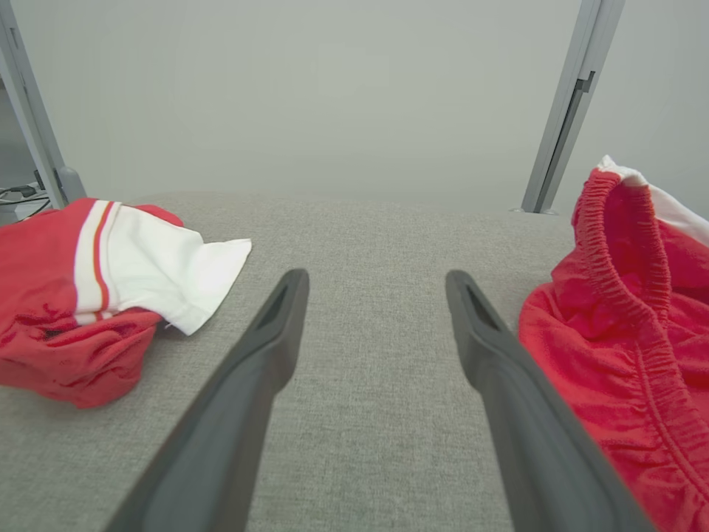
the surface at (153,311) depth (millimetres) = 223
the surface at (139,224) range from camera (millimetres) = 306
the surface at (385,217) ↔ the surface at (687,87) distance (millimetres) = 613
the surface at (385,217)-the surface at (687,87) closer to camera = surface at (385,217)
less depth (the surface at (178,309) vs the surface at (59,309)) = surface at (59,309)
lens-to-surface at (481,107) distance (millimetres) = 612
